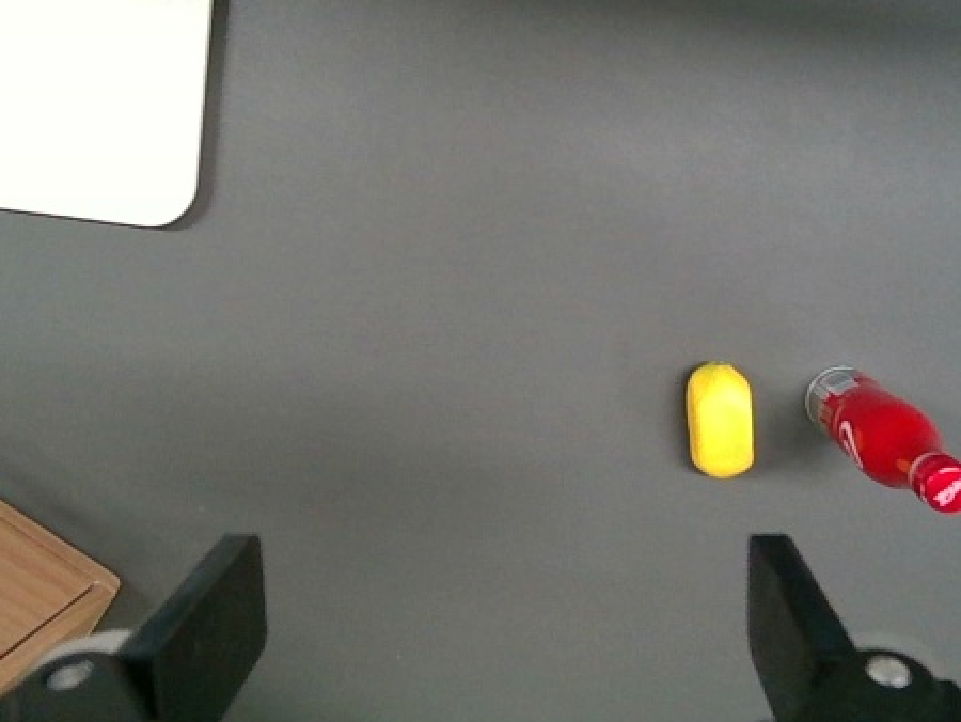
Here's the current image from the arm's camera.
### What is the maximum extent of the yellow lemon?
Maybe 8.0 centimetres.

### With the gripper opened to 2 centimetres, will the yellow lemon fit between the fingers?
No.

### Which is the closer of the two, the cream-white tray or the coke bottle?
Going with the coke bottle.

